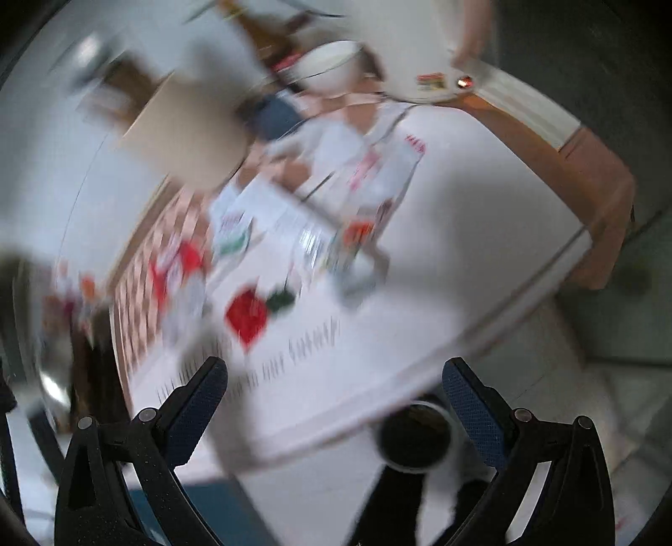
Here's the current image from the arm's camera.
* **depth at point x=159, y=424:** 6.2 cm
* **more distant of point x=325, y=288 / point x=352, y=454:** point x=352, y=454
* **distance between point x=529, y=150 and point x=164, y=237:** 62.6 cm
* **point x=300, y=105 depth:** 34.0 cm
